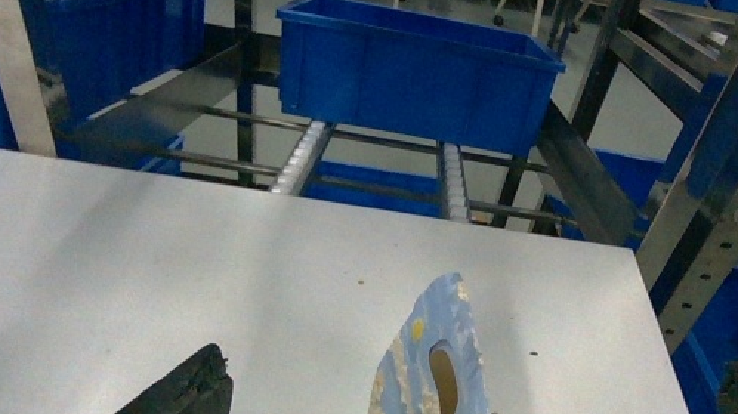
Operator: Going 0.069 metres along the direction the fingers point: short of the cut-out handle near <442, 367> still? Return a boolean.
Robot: true
